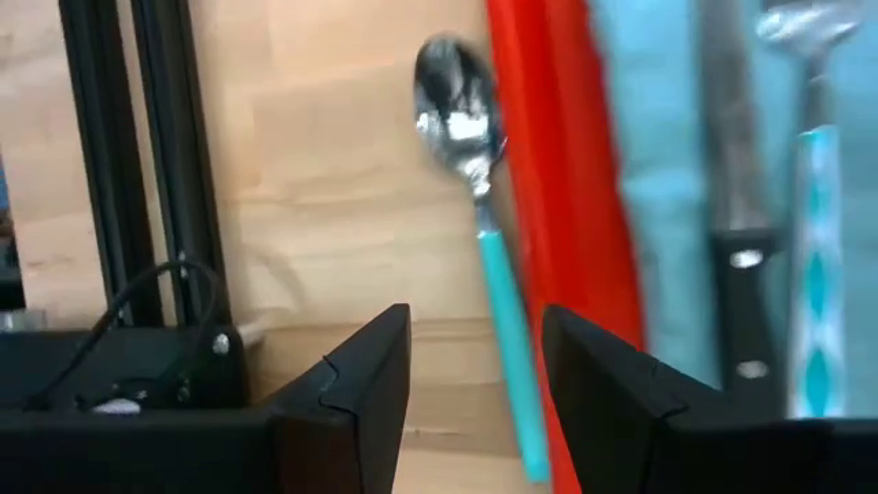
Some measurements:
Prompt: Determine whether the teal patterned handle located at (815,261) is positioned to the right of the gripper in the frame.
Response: Yes.

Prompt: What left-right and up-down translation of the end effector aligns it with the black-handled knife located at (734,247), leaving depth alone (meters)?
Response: Right 0.098m; up 0.001m.

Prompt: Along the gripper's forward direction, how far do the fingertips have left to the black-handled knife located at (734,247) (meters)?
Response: 0.057m.

